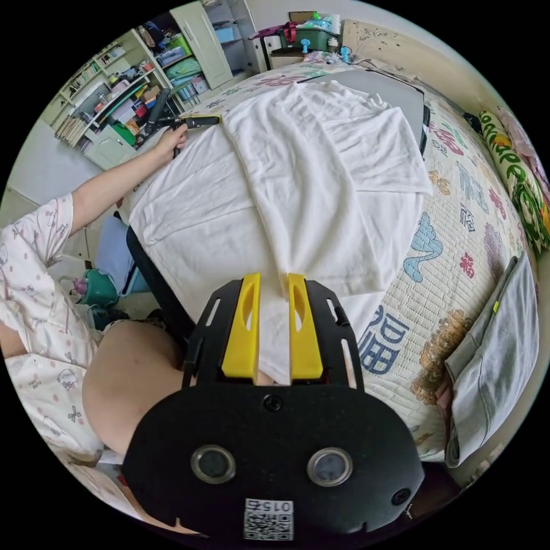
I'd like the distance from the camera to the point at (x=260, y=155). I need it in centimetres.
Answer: 32.0 cm
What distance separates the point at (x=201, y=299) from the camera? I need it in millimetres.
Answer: 303 mm
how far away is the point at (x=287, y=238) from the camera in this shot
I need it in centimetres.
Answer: 27.6 cm
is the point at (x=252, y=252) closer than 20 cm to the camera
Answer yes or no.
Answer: no
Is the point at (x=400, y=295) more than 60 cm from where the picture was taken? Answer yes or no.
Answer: no
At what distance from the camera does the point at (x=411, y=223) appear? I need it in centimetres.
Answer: 25.9 cm
